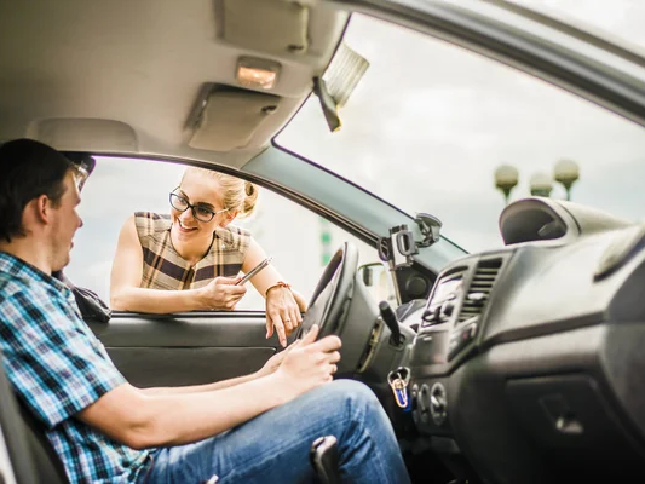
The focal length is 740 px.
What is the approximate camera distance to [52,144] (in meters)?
2.28

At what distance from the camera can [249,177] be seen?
101 inches

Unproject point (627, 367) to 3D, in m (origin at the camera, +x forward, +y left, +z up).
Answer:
(1.18, -0.48, -0.20)

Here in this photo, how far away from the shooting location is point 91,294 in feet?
8.05

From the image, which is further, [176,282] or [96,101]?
[176,282]

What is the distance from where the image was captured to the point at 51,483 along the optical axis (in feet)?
4.12

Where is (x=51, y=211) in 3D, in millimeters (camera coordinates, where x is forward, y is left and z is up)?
(1482, 543, 62)

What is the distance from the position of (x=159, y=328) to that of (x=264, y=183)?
1.99 feet

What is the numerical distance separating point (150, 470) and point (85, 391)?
30 centimetres

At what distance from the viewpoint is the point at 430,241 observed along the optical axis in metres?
2.48

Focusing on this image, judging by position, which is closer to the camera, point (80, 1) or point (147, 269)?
point (80, 1)

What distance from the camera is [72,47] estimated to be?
1.82m

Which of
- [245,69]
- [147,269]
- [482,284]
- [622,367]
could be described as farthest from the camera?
[147,269]

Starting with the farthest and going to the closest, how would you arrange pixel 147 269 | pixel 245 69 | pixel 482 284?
1. pixel 147 269
2. pixel 245 69
3. pixel 482 284

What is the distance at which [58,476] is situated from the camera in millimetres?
1286

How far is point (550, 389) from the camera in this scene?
52.7 inches

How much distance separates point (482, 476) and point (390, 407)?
1.38 ft

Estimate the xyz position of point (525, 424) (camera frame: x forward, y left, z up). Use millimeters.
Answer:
(1459, -396, -355)

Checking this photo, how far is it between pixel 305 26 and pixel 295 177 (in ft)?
3.09

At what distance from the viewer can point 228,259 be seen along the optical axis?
2.79 m

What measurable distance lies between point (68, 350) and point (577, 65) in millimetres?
973

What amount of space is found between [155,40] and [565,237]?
3.43ft

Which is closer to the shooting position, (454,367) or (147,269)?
(454,367)
